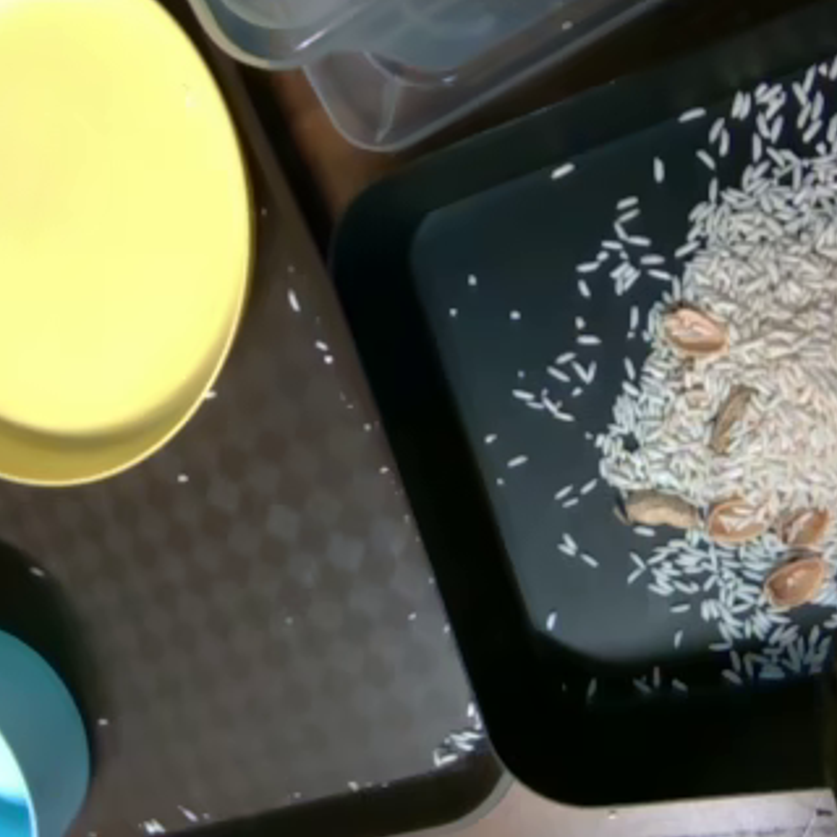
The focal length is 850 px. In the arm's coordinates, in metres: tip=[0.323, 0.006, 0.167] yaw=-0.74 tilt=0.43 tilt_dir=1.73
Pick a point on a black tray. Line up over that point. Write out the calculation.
Black tray: at (608, 738)
Where the gripper would land: (584, 413)
Offset right in the picture ≈ 0.012 m
Offset up in the picture ≈ -0.102 m
Picture right, in the arm's axes = (cos(yaw), sin(yaw)) = (cos(-0.74), sin(-0.74)) = (0.738, -0.674)
Picture up, in the arm's axes = (-sin(yaw), cos(yaw)) = (0.674, 0.738)
Move = offset right · picture right + offset up · picture up = 0.012 · (0.738, -0.674) + (-0.102) · (0.674, 0.738) = (-0.060, -0.083) m
New position = tip + move = (0.323, 0.006) + (-0.060, -0.083) = (0.263, -0.077) m
Length of the move = √((-0.060)² + (-0.083)²) = 0.102 m
Lined up already (within 0.02 m)? 0.102 ≥ 0.02, so no
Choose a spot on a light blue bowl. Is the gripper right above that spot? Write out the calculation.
Light blue bowl: at (32, 759)
Where the gripper would land: (584, 413)
Offset right in the picture ≈ -0.189 m
Offset up in the picture ≈ -0.137 m
Picture right, in the arm's axes = (cos(yaw), sin(yaw)) = (cos(-0.74), sin(-0.74)) = (0.738, -0.674)
Picture up, in the arm's axes = (-sin(yaw), cos(yaw)) = (0.674, 0.738)
Move = offset right · picture right + offset up · picture up = -0.189 · (0.738, -0.674) + (-0.137) · (0.674, 0.738) = (-0.232, 0.026) m
New position = tip + move = (0.323, 0.006) + (-0.232, 0.026) = (0.091, 0.032) m
Length of the move = √((-0.232)² + 0.026²) = 0.233 m
Lined up (within 0.02 m)? 0.233 ≥ 0.02, so no
